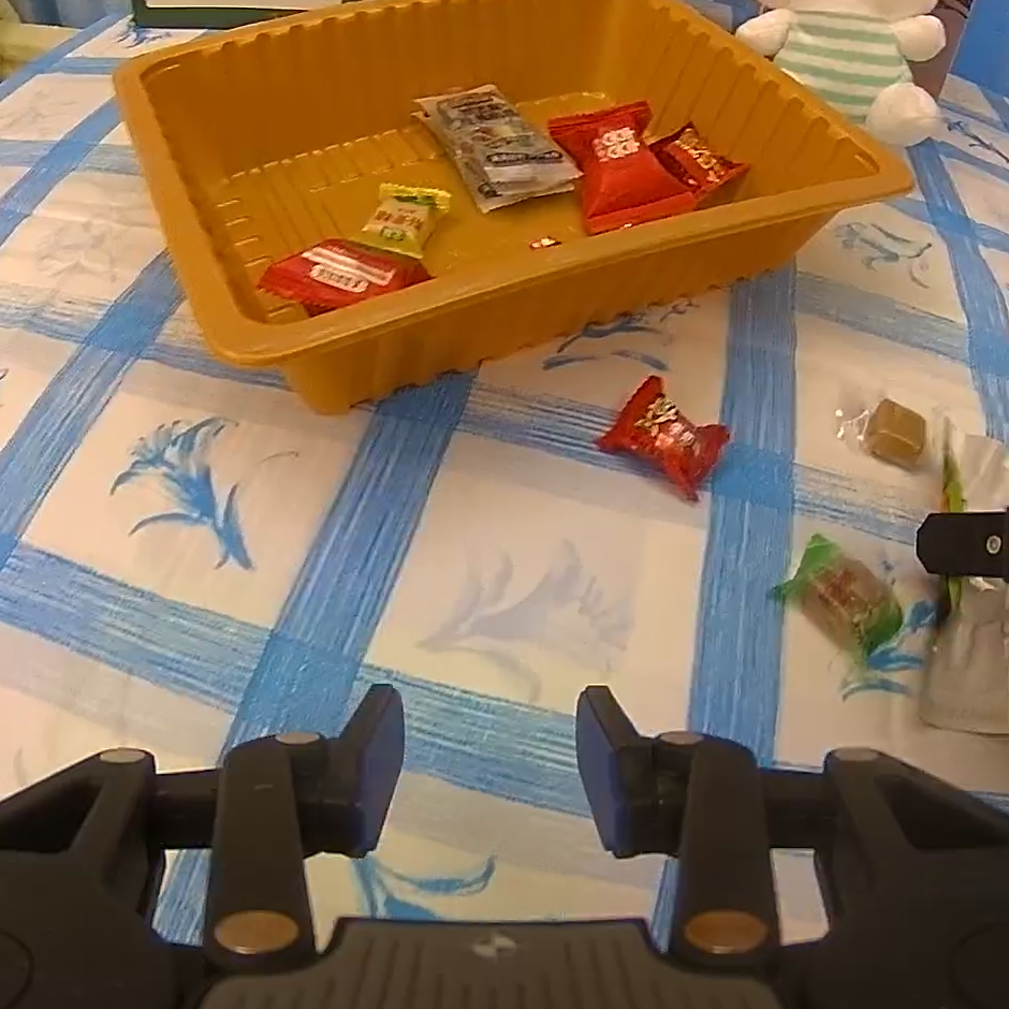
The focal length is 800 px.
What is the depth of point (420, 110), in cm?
35.5
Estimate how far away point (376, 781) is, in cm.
10.1
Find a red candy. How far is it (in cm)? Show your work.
Location: (663, 435)
Edge pixels: (622, 408), (716, 462)
Size in the image = sqrt((716 - 622)^2 + (462 - 408)^2) = 108 px
Real size: about 3.6 cm
Depth = focal length * real size / size in the image = 800 * 3.6 / 108 = 26.7 cm
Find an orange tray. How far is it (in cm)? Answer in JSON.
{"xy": [257, 98], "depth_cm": 31.9}
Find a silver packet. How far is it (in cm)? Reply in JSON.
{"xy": [986, 676], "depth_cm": 20.7}
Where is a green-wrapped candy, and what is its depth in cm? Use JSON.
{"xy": [841, 598], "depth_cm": 22.0}
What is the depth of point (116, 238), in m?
0.313
